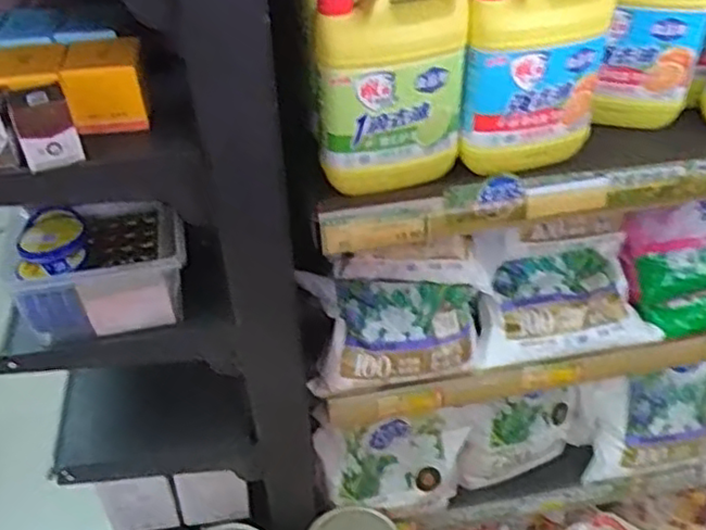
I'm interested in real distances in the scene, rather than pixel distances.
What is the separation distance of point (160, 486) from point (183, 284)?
374 mm

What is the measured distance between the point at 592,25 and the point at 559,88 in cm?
6.5

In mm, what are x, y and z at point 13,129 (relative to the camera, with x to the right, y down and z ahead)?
(-292, -116, 607)

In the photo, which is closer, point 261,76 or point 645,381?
point 261,76

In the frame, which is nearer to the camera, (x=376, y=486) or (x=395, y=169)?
(x=395, y=169)

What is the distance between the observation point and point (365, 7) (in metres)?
0.64

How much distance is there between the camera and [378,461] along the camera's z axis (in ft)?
3.35

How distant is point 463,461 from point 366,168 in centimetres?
58.5

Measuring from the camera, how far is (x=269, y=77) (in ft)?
2.08

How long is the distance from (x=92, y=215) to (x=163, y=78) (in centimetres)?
17.3

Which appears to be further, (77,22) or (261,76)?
(77,22)

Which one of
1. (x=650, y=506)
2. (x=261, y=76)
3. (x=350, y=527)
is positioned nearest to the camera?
(x=261, y=76)

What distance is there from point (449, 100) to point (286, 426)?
48.4 centimetres

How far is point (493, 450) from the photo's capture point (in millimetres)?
1095

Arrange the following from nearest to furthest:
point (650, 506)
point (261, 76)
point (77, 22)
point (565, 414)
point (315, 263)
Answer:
point (261, 76), point (77, 22), point (315, 263), point (565, 414), point (650, 506)

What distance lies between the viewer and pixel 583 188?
0.76 metres

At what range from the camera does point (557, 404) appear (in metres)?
1.13

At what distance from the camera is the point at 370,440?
1004mm

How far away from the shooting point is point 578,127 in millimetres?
750

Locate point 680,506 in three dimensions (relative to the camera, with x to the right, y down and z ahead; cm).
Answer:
(63.8, 47.1, 137.7)

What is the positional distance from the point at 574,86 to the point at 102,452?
717 millimetres

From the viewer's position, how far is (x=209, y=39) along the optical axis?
1.875 feet

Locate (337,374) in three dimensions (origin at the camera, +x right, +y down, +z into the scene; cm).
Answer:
(-2.0, 13.9, 89.7)
